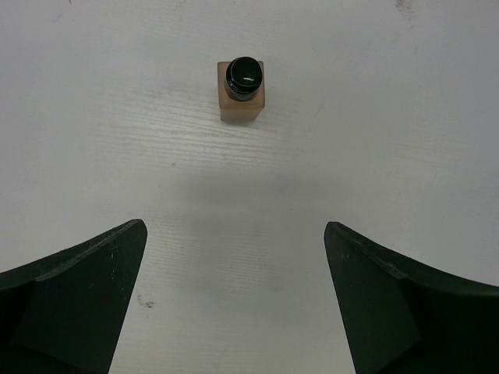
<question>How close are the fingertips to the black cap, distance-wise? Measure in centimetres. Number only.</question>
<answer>8.6</answer>
